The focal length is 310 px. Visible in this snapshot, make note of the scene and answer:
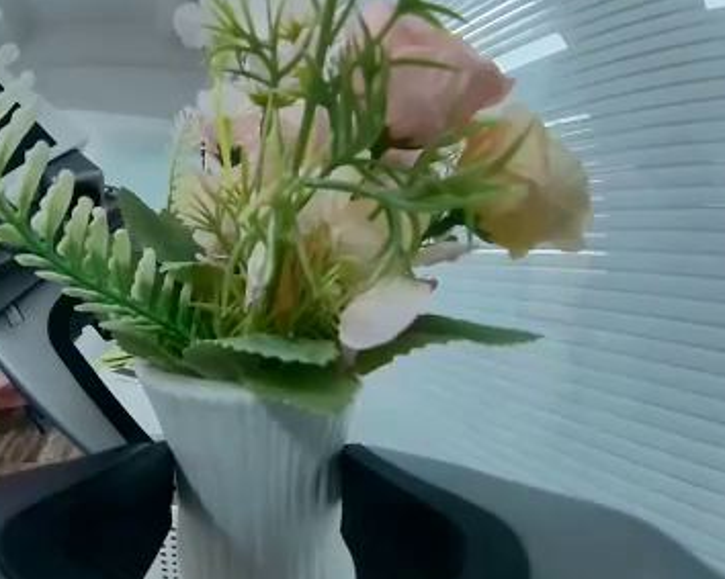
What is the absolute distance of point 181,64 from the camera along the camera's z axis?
220.9 cm

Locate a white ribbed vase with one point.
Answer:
(257, 571)

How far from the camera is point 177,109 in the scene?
2231mm

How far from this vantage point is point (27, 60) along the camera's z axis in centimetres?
130.5

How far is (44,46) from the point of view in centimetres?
137.7

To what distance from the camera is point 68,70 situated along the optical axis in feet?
5.180

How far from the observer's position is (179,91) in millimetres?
2225

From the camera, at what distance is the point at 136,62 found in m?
1.956

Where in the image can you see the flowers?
(328, 195)

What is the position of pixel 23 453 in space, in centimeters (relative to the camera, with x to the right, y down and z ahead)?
(-197.6, 104.5, 99.8)

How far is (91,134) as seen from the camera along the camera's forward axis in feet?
5.881
